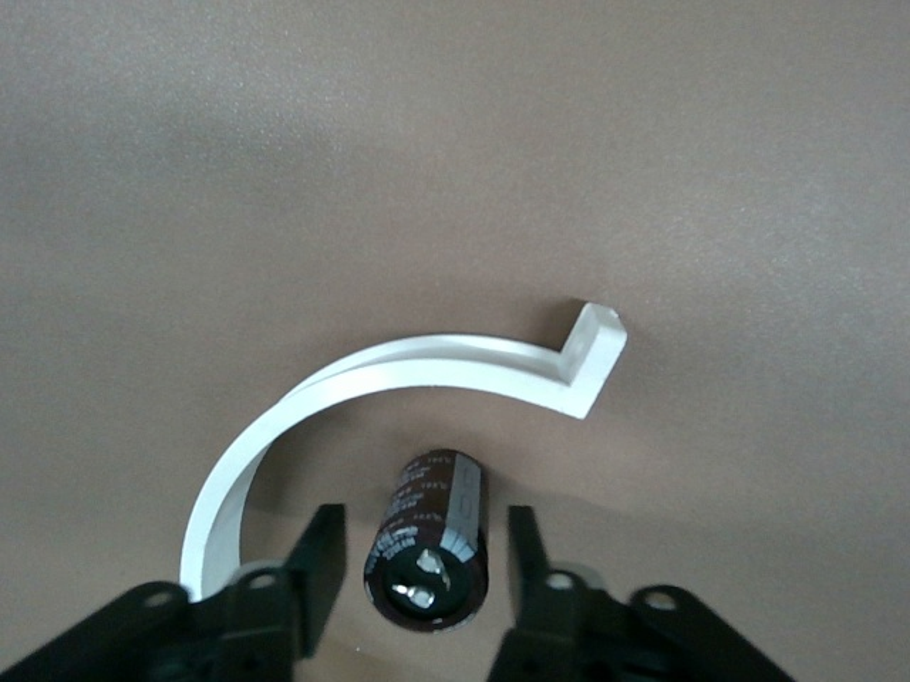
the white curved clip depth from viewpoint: 14 cm
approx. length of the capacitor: 5 cm
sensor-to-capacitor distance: 12 cm
